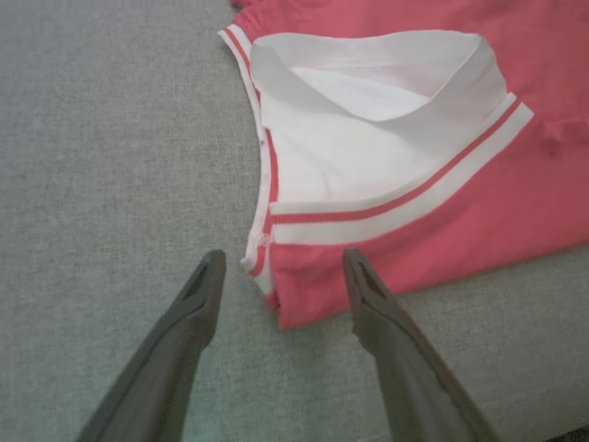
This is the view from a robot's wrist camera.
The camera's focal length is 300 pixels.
<question>What is the distance between the camera and pixel (458, 279)?</question>
<answer>5.5 inches from the camera.</answer>
<question>If you measured straight from pixel (558, 259) to pixel (223, 158) with a ruler, what would you get?</question>
<answer>Roughly 7.1 inches in a straight line.</answer>
<question>i need the depth for pixel (558, 259)</question>
<answer>It's 6.1 inches away.</answer>
<question>Tell me which of pixel (103, 299) and pixel (403, 260) is more distant from the lens.</question>
<answer>That's pixel (403, 260).</answer>
<question>Less than 12 inches between the lens and pixel (86, 169)? Return a boolean.</question>
<answer>True</answer>
